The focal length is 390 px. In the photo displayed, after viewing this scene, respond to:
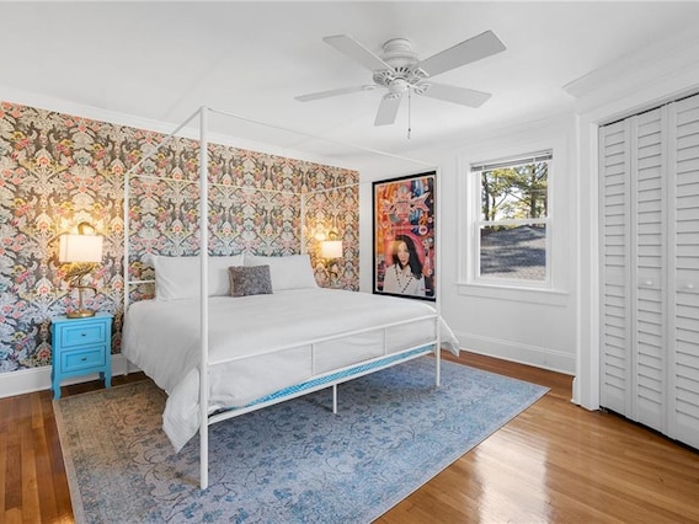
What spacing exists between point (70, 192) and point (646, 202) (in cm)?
431

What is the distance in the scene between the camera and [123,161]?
358cm

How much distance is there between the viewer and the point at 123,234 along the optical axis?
3.59 m

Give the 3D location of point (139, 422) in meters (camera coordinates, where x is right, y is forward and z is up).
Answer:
(-1.39, 2.58, -1.06)

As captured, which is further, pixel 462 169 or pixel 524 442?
pixel 462 169

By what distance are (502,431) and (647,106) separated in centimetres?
223

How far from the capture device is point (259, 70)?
2.68 meters

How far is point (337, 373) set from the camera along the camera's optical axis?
8.30ft

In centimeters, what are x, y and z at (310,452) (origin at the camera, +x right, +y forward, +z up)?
(-22, 225, -109)

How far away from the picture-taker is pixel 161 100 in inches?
126

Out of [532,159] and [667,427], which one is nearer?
[667,427]

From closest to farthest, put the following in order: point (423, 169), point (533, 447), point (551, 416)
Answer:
point (533, 447) < point (551, 416) < point (423, 169)

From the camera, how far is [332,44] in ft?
6.17

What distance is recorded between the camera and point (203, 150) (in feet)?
6.52

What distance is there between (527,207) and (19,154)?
453 cm

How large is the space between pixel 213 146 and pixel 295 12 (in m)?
2.44

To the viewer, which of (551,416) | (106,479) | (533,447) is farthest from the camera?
(551,416)

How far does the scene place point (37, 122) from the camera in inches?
123

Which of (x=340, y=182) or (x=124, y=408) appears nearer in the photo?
(x=124, y=408)

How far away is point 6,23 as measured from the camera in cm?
212

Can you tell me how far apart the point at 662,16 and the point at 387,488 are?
9.17ft

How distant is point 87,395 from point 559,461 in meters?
3.30

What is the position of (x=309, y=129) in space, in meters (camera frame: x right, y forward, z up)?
(-0.41, 4.03, 1.35)
